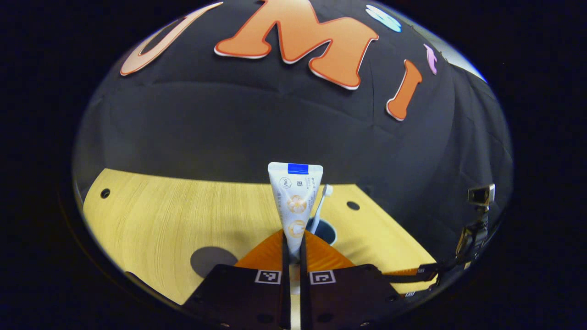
The camera is separated from point column 218, row 73 by 209 mm.
Comparing how far point column 280, row 104 and the toothpaste @ column 296, row 201 are from the camera, the farther is point column 280, row 104.
Relative to the camera, point column 214, row 200 sits at a depth of 350 mm.
The estimated depth of point column 236, row 233 from the camera is 282 mm.
Looking through the camera, point column 348, row 207 is about 475 mm away.
In this image, point column 284, row 149 is behind point column 303, row 80 by roughly 114 mm.
The Euclidean distance from the toothpaste @ column 296, row 201 to point column 348, row 207 measures 438 mm.
